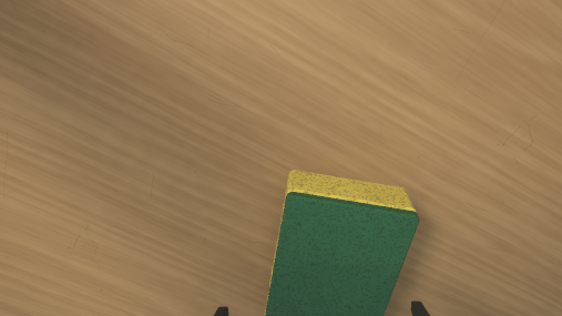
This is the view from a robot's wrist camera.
Looking down the gripper's axis, the fingertips are behind the sponge by 4.4 cm.
For the fingertips to be even with the spot at pixel (69, 299), the arm must advance 8.4 cm.
The left/right gap between the gripper fingers and the sponge measures 1.0 cm right.
The sideways correction needed to align the end effector with the spot at pixel (69, 299) is 17.2 cm left.
To center on the spot at pixel (122, 230), the arm must translate left.
The spot at pixel (122, 230) lies ahead of the gripper tips, along the gripper axis, by 7.7 cm.
